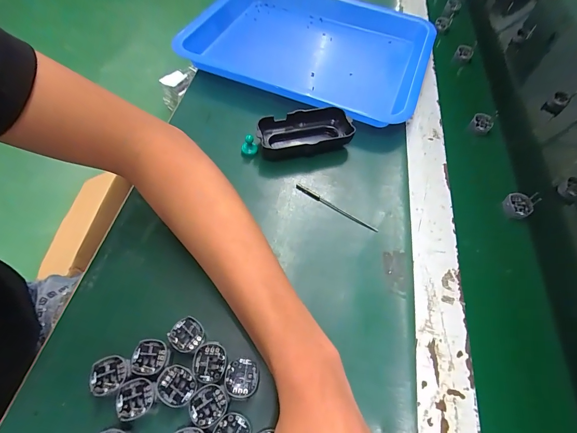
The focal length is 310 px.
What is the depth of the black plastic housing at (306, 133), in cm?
37.2
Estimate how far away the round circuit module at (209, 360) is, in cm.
23.8
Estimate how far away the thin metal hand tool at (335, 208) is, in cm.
33.1
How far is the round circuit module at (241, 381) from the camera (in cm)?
23.5
